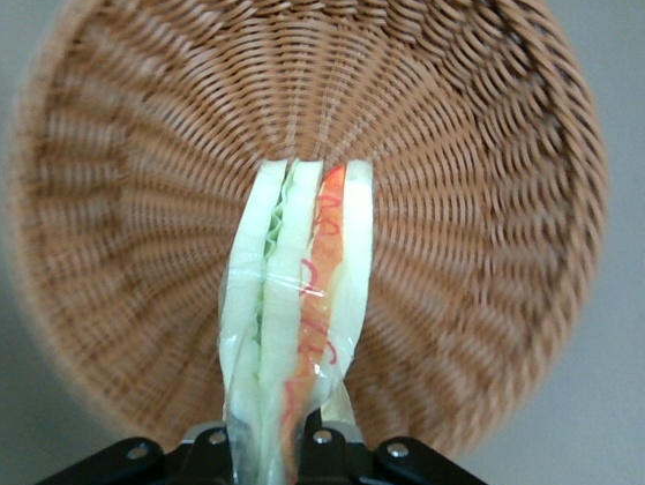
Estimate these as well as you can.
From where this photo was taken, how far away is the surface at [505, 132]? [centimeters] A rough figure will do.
Approximately 24 centimeters
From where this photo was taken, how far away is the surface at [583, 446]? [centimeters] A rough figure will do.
Approximately 27 centimeters
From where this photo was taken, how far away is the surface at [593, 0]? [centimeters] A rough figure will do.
Approximately 26 centimeters
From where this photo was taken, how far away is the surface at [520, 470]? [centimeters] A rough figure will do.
Approximately 28 centimeters
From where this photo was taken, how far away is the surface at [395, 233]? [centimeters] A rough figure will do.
Approximately 25 centimeters
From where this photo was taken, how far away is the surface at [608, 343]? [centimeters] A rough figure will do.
Approximately 27 centimeters
